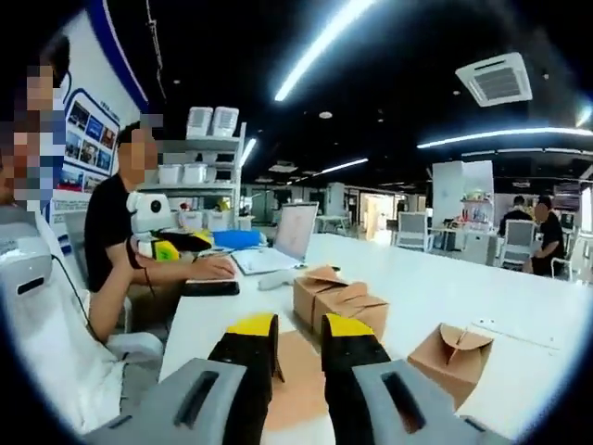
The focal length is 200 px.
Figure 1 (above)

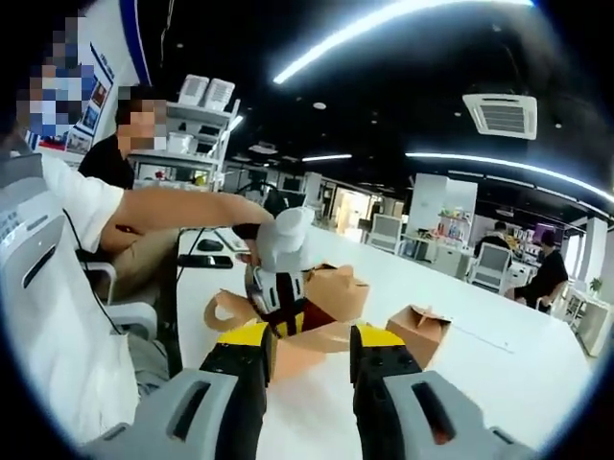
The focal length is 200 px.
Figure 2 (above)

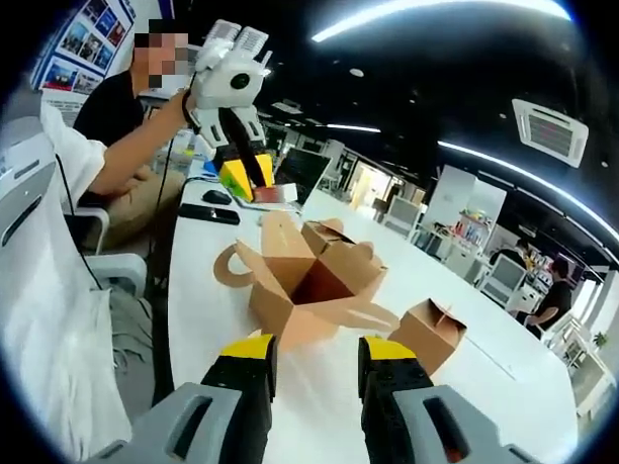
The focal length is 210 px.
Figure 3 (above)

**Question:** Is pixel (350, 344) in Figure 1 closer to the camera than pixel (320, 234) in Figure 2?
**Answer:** yes

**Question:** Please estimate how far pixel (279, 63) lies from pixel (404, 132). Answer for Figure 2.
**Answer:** ~246.8 centimetres

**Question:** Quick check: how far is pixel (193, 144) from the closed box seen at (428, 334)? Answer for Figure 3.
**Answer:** ~237.1 centimetres

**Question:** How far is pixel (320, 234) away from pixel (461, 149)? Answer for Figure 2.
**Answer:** ~342.5 centimetres

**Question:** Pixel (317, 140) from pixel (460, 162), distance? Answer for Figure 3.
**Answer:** ~384.8 centimetres

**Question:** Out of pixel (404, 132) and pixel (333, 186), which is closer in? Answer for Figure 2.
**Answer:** pixel (404, 132)

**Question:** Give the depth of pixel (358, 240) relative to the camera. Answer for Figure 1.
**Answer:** ~141.2 centimetres

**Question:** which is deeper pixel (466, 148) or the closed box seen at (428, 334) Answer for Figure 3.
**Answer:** pixel (466, 148)

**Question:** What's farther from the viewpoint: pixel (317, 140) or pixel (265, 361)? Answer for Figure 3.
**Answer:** pixel (317, 140)

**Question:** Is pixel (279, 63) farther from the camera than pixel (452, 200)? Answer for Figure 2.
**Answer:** no

